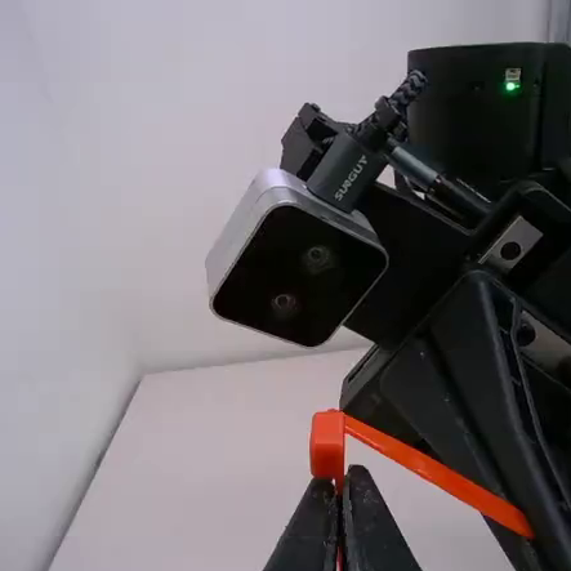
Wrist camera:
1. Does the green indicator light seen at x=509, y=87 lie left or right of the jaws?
Easy: right.
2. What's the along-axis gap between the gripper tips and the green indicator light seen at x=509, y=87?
About 152 mm along the axis.
